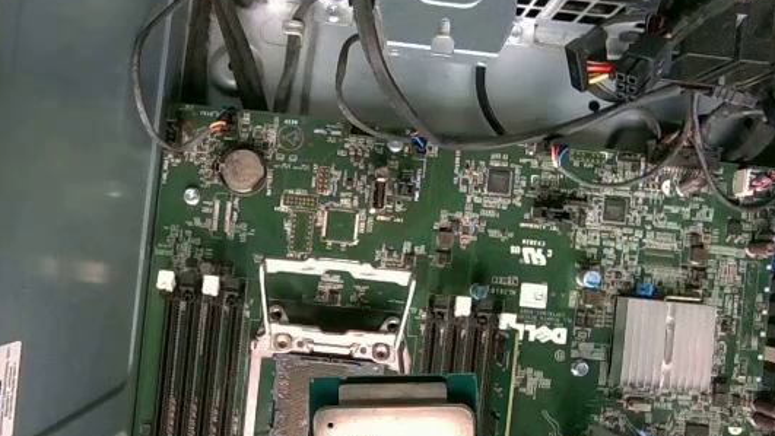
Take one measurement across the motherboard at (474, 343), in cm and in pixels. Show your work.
Physical size ~ 30.1 cm
Opposite edges: (146, 315), (762, 369)
Size in the image = sqrt((762 - 146)**2 + (369 - 315)**2) = 618 px
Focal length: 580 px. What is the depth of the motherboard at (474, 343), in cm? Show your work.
Distance from the camera = focal length * physical size / size in the image = 580 * 30.1 / 618 = 28.2 cm
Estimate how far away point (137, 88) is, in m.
0.238
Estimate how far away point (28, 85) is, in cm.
16.3
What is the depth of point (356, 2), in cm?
20.7
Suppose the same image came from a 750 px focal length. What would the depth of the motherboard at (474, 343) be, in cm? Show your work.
Distance from the camera = focal length * physical size / size in the image = 750 * 30.1 / 618 = 36.5 cm
